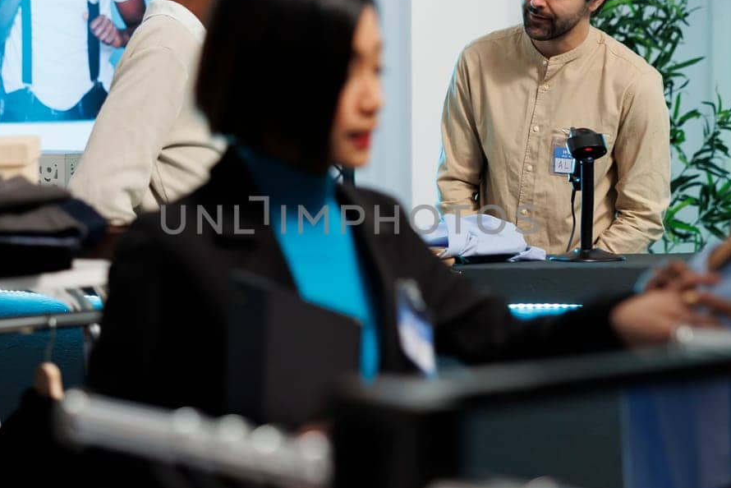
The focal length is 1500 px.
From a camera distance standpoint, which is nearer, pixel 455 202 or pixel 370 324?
pixel 370 324

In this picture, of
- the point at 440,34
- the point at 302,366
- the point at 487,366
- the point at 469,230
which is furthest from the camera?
the point at 440,34

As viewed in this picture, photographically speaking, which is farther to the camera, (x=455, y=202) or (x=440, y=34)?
(x=440, y=34)

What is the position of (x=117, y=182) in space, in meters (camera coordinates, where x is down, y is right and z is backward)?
(-0.12, -0.47, -2.84)

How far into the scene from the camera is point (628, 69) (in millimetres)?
3911

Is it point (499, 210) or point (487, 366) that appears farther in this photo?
point (499, 210)

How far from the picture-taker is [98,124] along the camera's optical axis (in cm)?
291

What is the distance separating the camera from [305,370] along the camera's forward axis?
148 centimetres

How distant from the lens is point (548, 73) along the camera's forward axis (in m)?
3.94

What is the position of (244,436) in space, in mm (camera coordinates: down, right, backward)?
(141, -89, -1103)

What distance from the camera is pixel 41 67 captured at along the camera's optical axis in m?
6.17

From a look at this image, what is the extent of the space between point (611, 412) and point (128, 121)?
1098 mm

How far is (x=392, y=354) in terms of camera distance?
67.8 inches

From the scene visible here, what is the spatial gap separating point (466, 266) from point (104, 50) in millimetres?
3581

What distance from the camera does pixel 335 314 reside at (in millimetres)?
1514

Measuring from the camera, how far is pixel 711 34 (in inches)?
302

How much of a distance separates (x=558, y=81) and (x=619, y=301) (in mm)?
2264

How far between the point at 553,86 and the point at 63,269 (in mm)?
2034

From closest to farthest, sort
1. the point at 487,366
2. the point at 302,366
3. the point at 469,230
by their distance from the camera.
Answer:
the point at 302,366 < the point at 487,366 < the point at 469,230

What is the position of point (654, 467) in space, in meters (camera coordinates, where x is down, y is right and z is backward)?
(0.24, 0.31, -1.61)

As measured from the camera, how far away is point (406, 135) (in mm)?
6163

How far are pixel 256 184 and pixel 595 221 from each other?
2.24 metres

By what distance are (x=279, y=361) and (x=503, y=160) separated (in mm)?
2553
